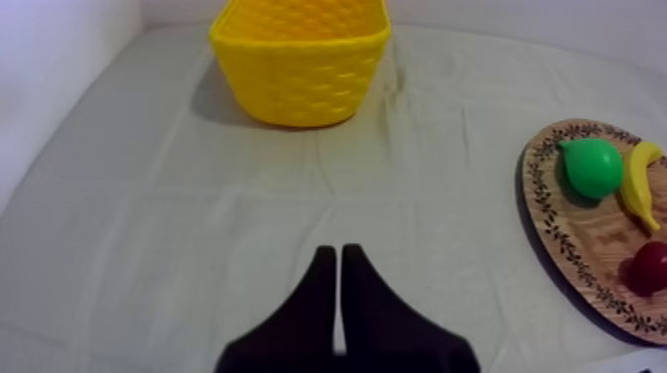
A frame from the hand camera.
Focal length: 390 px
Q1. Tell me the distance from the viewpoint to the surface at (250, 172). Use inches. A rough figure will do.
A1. 16 in.

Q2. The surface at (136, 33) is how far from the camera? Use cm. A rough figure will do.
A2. Approximately 63 cm.

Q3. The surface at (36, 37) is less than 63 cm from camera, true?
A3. yes

